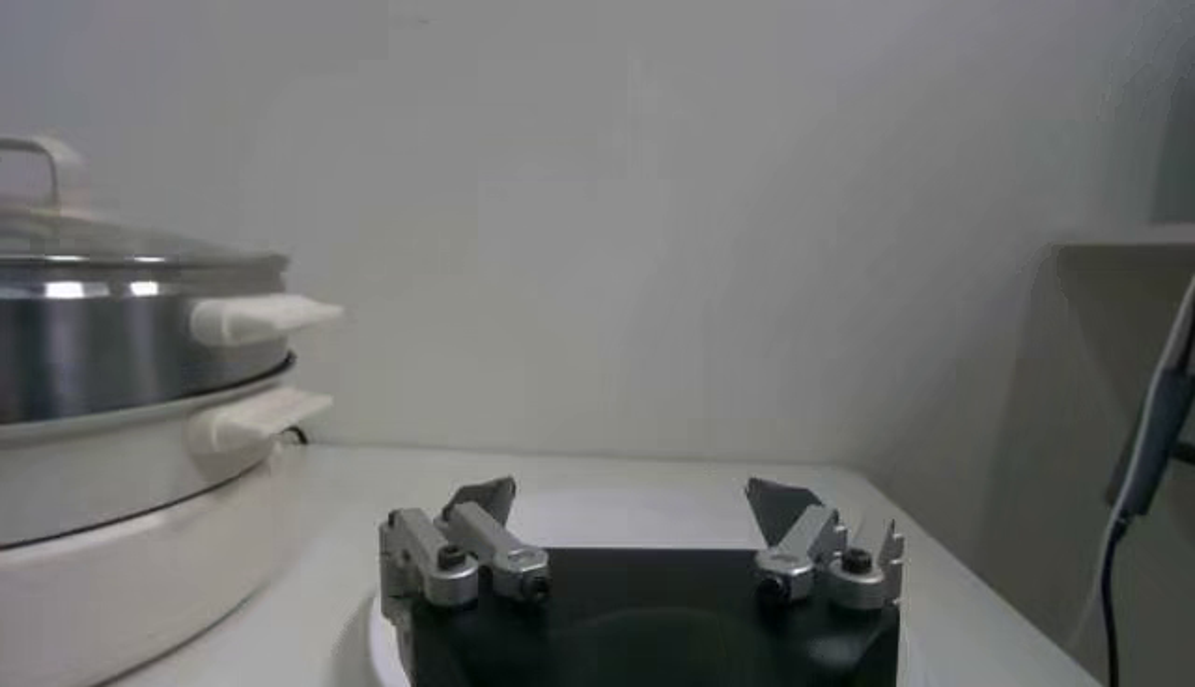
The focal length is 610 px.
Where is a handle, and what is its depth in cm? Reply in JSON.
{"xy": [234, 426], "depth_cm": 32.7}
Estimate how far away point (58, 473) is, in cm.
28.1
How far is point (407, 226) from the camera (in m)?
0.667
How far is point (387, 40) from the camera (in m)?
0.632
